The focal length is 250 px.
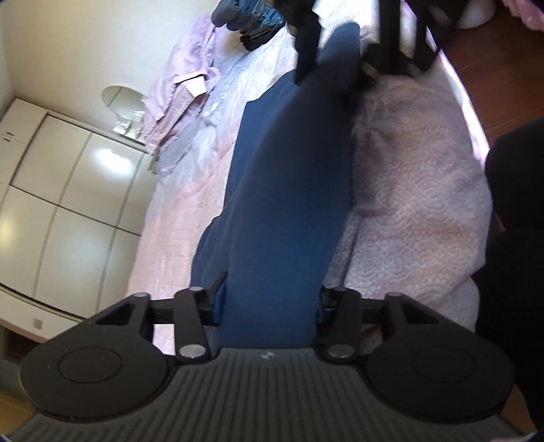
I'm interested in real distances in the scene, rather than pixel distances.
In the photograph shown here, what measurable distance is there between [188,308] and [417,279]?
10.8cm

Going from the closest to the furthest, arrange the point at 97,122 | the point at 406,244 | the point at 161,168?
the point at 406,244, the point at 161,168, the point at 97,122

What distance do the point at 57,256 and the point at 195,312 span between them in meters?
2.345

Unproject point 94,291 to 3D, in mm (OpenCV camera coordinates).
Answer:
(-1504, 614, 1730)

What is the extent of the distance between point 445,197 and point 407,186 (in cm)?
2.4

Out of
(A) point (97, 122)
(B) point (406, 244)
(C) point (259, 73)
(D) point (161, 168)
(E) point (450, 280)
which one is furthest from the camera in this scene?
(A) point (97, 122)

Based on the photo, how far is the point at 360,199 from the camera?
0.481 feet

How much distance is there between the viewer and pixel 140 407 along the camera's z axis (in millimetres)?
38

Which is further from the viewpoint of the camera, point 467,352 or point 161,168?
point 161,168

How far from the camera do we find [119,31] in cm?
107.7

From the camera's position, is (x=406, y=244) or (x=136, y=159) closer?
(x=406, y=244)

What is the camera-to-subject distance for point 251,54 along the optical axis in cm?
62.6

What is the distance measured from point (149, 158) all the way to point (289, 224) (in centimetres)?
257.4

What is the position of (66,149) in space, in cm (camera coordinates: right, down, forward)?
(-193.8, -67.2, 175.3)

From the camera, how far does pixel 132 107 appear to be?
1.795 m

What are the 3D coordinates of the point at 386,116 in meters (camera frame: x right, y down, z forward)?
(0.078, -0.069, 0.147)

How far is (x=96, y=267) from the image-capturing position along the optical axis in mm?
1787

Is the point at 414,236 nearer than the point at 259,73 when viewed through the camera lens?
Yes

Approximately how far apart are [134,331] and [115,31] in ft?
6.183

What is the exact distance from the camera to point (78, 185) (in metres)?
1.803

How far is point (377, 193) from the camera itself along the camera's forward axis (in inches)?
5.51

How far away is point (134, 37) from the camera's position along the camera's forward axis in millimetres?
1151

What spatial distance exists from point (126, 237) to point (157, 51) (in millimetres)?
1576
